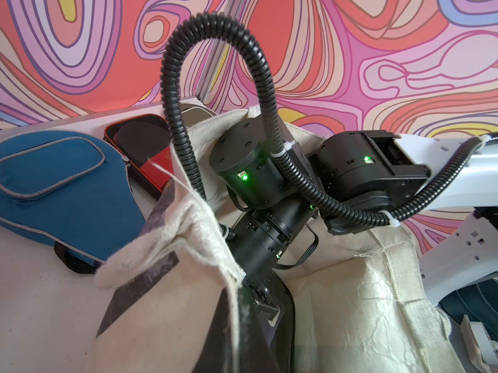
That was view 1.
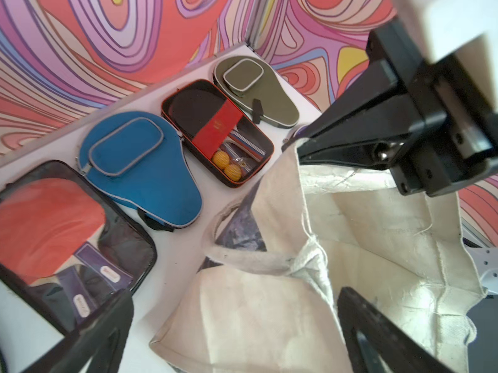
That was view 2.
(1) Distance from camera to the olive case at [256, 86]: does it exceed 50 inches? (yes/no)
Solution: No
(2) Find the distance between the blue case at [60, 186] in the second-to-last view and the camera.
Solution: 12.4 inches
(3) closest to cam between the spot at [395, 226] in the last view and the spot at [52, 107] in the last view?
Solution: The spot at [395, 226] in the last view
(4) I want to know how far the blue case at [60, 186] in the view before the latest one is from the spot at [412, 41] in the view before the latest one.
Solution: 31.0 inches
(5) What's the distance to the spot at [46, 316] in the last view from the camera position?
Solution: 11.7 inches
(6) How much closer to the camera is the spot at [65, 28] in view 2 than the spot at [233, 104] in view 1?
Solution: 18.2 inches
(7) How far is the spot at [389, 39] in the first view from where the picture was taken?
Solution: 21.3 inches
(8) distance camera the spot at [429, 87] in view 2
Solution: 4.9 inches
